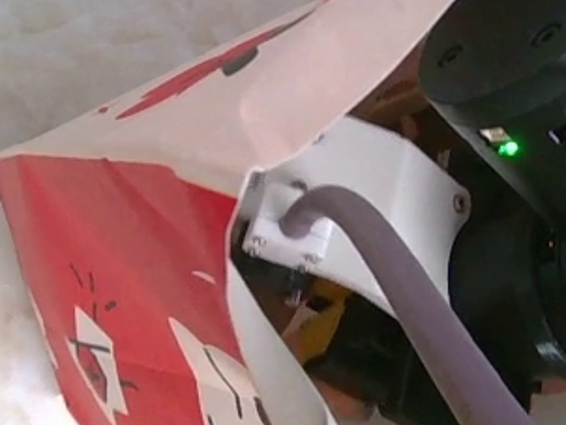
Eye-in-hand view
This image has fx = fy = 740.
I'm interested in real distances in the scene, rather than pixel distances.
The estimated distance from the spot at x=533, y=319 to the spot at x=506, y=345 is 0.015 m.
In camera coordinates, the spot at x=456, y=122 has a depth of 0.147 m.
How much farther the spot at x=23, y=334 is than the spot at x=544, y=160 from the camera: 0.171 m.
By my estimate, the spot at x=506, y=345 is 0.213 m from the camera.
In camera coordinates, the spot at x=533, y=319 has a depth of 0.202 m.
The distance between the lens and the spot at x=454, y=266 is 0.225 m.
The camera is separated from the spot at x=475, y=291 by 0.217 m.
